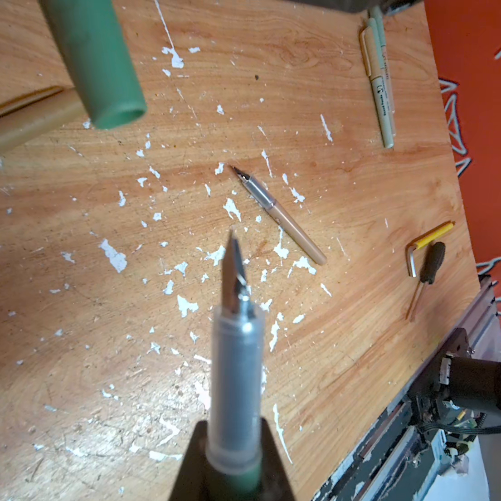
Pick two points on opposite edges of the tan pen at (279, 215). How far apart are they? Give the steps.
Physical size ~ 11.6 cm
Opposite edges: (237, 168), (323, 264)
Size in the image = sqrt((323 - 237)**2 + (264 - 168)**2) = 129 px
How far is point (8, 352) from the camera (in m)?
0.149
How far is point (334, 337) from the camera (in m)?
0.300
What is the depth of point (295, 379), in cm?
26.4
